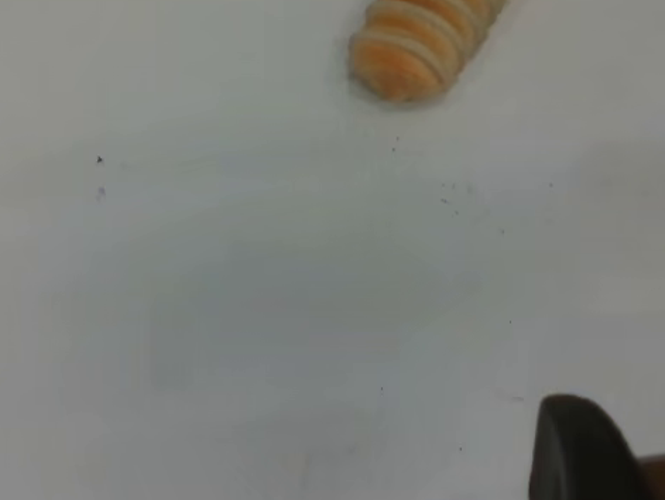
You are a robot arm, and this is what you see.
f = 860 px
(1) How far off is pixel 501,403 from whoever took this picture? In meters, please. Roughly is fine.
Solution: 0.43 meters
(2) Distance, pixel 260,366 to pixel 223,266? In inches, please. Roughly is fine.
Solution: 2 inches
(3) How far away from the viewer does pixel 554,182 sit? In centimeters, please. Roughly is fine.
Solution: 48 centimeters
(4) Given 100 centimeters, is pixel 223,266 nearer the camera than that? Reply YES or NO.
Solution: YES
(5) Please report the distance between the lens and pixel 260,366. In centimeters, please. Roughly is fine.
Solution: 44 centimeters
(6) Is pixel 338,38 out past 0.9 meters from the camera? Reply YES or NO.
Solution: NO
